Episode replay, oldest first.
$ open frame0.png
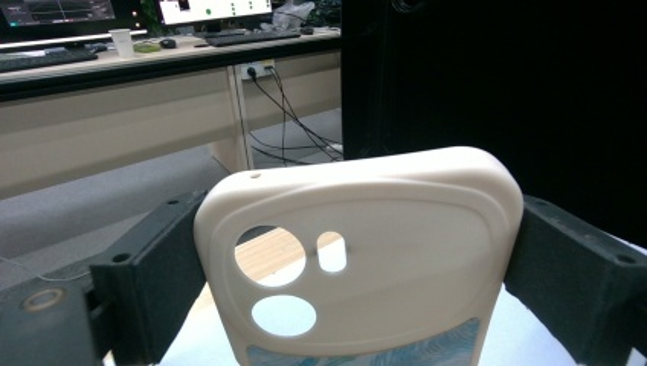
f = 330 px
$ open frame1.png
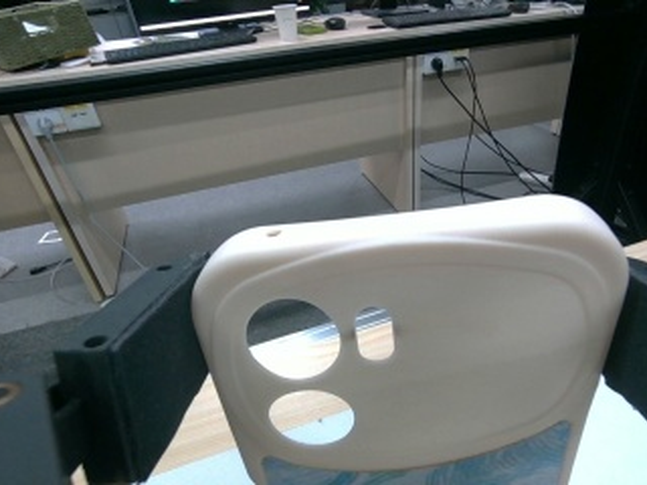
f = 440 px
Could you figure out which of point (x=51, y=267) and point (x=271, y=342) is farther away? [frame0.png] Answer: Point (x=51, y=267).
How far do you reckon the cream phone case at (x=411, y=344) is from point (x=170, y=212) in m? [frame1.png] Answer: 2.19 meters.
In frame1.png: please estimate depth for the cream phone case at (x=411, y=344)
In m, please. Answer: 0.08 meters.
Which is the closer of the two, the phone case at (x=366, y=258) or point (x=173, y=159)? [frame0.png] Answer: The phone case at (x=366, y=258).
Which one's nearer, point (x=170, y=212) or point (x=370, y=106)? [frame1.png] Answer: Point (x=370, y=106).
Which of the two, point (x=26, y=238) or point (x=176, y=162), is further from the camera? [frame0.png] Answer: Point (x=176, y=162).
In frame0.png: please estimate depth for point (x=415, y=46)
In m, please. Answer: 1.22 meters.
